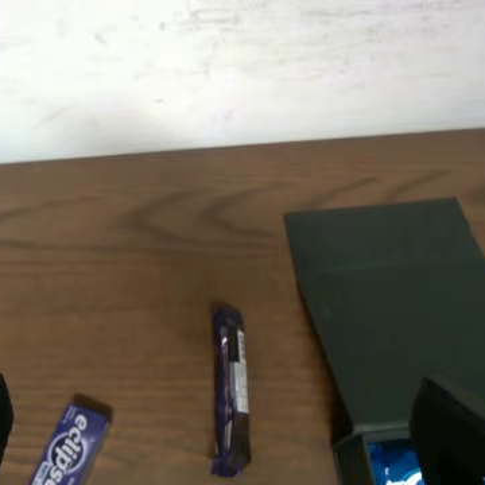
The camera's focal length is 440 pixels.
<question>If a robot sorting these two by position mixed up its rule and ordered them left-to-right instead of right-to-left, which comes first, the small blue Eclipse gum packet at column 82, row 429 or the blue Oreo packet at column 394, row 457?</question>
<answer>The small blue Eclipse gum packet.</answer>
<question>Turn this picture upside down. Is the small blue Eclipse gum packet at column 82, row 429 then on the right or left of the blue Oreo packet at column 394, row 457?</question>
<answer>Right.</answer>
